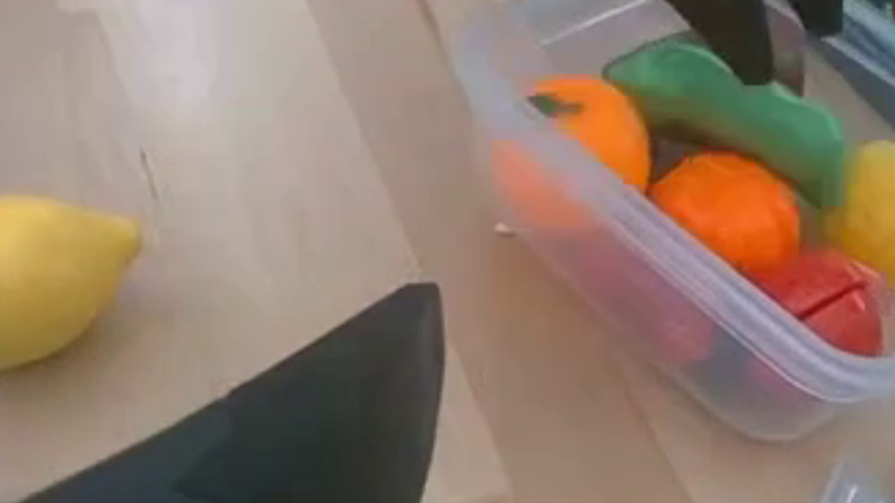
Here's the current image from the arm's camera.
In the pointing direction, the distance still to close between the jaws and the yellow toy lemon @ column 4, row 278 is 10.0cm.
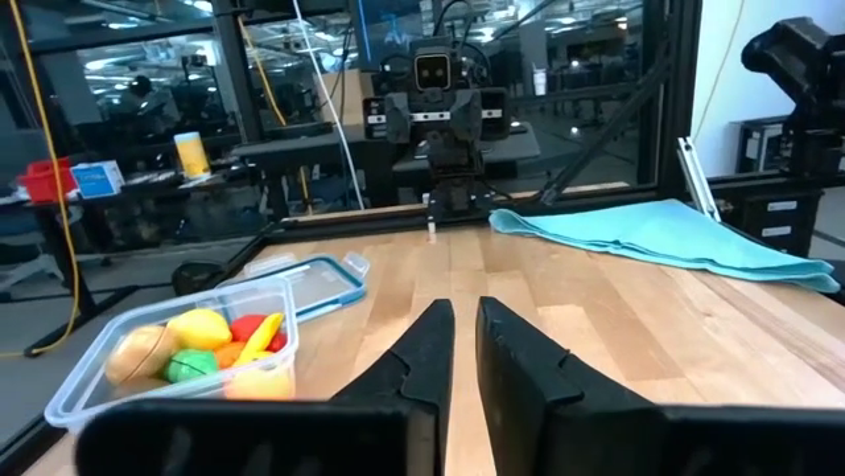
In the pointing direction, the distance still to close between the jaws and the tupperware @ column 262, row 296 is 31.2cm.
